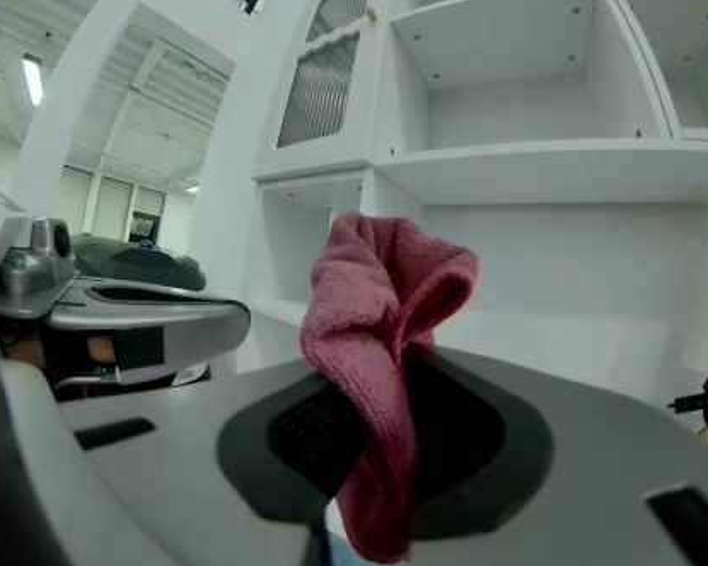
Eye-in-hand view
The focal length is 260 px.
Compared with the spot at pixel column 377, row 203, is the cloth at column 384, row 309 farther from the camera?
No.

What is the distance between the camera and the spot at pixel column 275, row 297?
0.583 m.

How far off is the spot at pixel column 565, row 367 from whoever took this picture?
0.405 m.

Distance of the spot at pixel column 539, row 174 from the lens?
0.280 m.

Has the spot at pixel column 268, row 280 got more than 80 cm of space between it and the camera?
No.

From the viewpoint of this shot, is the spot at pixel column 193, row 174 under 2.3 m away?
No.

